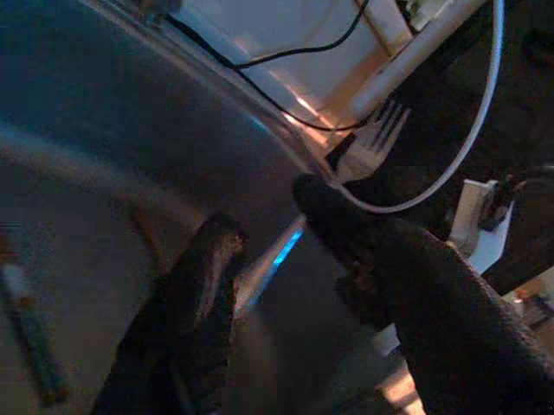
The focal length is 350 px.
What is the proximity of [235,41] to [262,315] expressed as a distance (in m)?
0.373

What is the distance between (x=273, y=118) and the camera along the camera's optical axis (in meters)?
0.504

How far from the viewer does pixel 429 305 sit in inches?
2.68

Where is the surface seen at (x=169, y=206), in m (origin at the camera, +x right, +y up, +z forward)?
(-0.149, 0.004, 0.477)

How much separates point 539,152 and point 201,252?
45.0 centimetres

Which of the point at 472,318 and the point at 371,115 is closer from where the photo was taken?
the point at 472,318

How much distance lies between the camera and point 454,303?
6.4cm

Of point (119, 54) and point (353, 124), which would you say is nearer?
point (119, 54)

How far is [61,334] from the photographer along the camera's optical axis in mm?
293

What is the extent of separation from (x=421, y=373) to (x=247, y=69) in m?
0.512

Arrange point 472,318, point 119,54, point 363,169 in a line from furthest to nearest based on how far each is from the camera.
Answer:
point 363,169 → point 119,54 → point 472,318

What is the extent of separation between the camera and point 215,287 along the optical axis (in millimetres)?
71

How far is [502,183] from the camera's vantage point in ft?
0.582

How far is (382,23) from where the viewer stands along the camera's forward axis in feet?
1.790

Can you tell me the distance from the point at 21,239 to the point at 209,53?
1.037ft

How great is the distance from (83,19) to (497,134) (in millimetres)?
456

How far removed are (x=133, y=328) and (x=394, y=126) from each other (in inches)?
19.63

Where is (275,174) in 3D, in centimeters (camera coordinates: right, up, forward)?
(-0.4, 4.7, 48.1)

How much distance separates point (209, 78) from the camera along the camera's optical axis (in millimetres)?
413

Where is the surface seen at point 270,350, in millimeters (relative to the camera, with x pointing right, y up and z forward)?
(-10, -169, 419)

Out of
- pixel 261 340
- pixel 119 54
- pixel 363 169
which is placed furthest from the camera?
pixel 363 169

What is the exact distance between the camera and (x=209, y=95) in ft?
1.375
